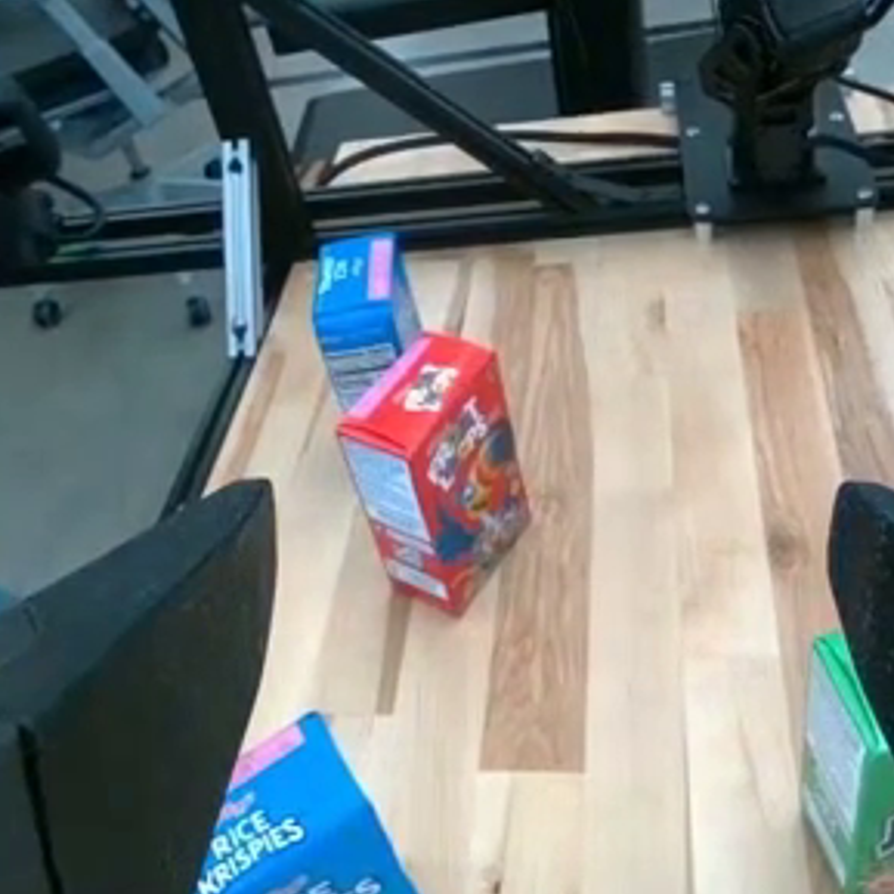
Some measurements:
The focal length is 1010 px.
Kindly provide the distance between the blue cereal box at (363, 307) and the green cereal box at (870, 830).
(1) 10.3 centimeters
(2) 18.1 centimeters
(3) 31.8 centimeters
3

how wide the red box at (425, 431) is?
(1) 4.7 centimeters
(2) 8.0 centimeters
2

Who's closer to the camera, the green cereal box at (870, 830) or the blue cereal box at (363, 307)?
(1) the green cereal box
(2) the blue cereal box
1

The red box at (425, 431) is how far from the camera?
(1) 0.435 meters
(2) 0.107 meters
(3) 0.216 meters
1

